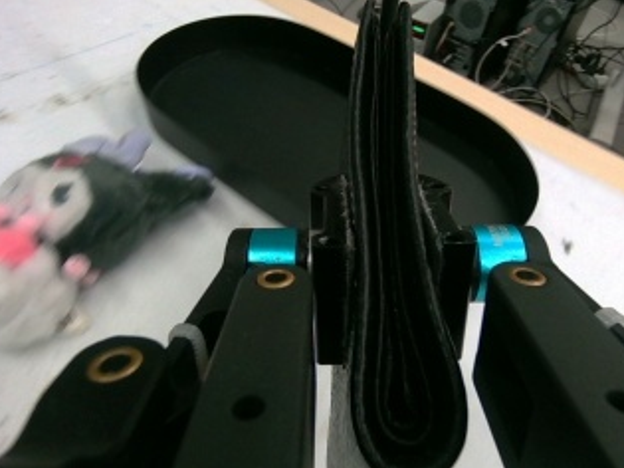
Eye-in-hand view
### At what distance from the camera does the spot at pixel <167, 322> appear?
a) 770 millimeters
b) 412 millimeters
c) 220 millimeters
c)

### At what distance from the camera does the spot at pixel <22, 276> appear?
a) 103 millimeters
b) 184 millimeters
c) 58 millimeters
b)

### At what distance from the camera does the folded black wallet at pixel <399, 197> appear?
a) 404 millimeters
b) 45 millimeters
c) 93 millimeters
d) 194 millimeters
c)

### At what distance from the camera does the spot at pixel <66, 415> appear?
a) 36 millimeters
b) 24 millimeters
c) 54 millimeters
c)

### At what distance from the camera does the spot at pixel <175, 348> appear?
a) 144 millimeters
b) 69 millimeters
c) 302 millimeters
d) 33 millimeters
b)

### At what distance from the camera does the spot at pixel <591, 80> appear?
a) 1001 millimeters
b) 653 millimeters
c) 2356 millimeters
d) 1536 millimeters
d)

